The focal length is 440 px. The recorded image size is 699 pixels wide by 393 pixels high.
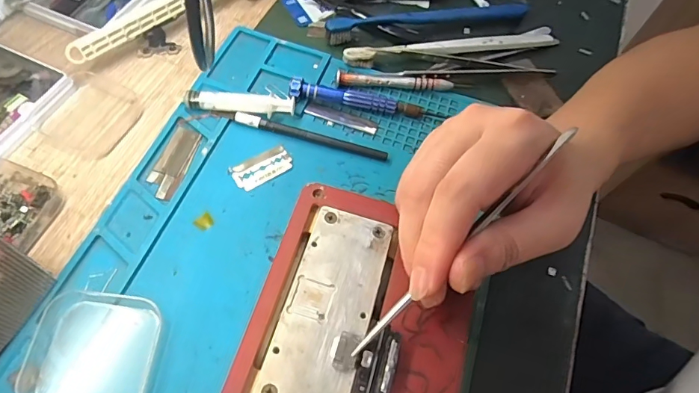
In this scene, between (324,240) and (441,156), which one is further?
(324,240)

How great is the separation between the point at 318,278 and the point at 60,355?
0.507ft

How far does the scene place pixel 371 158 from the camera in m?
0.325

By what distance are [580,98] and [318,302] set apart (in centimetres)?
22.4

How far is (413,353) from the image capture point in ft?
0.684

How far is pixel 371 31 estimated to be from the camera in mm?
393

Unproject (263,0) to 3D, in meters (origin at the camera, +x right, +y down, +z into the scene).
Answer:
(-0.080, -0.182, 0.405)

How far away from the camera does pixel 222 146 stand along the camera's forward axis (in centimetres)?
31.9

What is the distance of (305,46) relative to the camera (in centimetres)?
37.2

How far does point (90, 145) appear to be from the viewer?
0.317 metres

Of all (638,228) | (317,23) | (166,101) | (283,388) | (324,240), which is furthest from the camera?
(638,228)

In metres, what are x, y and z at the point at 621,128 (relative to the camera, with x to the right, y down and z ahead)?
(0.164, -0.041, 0.276)

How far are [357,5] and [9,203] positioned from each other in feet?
1.045

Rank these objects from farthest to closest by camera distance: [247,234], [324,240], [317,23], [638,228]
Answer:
[638,228] → [317,23] → [247,234] → [324,240]

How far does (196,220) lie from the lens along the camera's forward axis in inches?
11.33

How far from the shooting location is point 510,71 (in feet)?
1.215

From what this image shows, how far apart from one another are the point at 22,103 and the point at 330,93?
234 millimetres

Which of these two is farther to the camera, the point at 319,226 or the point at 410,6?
the point at 410,6

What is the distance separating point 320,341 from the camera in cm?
20.3

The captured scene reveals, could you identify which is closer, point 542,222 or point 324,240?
point 542,222

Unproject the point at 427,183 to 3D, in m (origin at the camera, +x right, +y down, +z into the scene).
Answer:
(0.034, -0.006, 0.196)

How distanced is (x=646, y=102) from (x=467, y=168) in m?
0.186

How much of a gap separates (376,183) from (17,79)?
294mm
